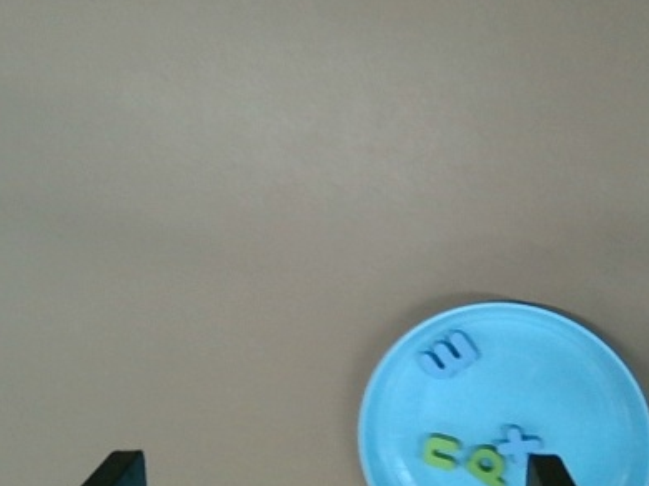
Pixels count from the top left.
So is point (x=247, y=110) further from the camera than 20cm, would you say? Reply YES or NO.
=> YES
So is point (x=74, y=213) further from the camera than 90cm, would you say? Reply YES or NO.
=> NO
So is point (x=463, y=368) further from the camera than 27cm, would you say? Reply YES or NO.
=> YES
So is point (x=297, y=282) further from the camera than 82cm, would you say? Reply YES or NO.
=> NO
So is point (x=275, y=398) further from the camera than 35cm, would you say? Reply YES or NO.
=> YES
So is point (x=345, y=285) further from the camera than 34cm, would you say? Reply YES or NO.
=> YES
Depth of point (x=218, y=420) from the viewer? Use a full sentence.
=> The distance from the camera to point (x=218, y=420) is 52.1cm.
